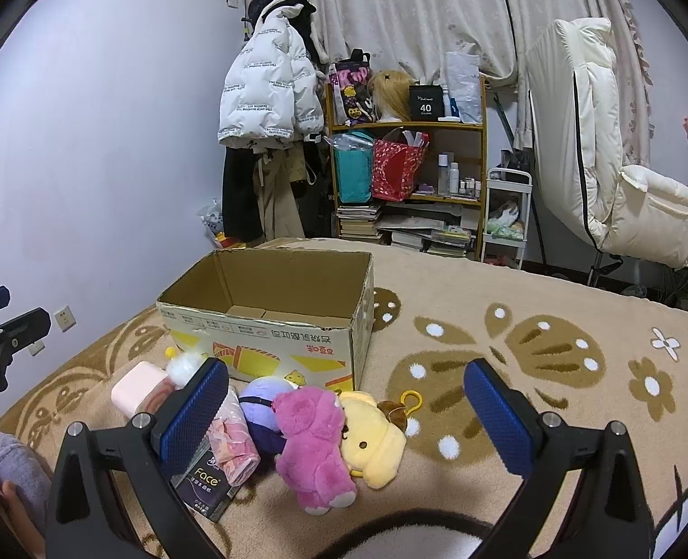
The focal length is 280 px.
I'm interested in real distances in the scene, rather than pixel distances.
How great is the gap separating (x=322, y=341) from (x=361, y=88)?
3.893 feet

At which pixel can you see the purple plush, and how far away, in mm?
[261,405], 240 mm

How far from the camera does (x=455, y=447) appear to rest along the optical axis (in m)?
0.220

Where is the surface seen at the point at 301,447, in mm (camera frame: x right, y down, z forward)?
(-33, 130, 187)

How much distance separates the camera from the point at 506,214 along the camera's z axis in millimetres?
1019

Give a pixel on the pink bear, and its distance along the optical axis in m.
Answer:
[313,441], 0.191 m

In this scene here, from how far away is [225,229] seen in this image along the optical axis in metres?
1.242

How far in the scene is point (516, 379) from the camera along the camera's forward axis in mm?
276

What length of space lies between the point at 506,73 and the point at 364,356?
1.297 m

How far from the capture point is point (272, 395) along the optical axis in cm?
24.9

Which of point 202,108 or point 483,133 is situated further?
point 202,108

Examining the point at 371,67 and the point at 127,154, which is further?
the point at 371,67

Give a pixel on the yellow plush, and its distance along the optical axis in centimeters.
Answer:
(374, 441), 20.3 centimeters

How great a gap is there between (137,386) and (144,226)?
3.570 ft

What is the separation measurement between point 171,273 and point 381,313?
1.194m

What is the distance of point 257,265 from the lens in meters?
0.390

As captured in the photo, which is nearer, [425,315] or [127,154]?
[425,315]

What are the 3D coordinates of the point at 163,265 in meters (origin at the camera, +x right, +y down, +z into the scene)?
(-0.866, -0.068, 1.145)

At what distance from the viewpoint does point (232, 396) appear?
0.245m

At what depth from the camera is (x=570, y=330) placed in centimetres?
32.6
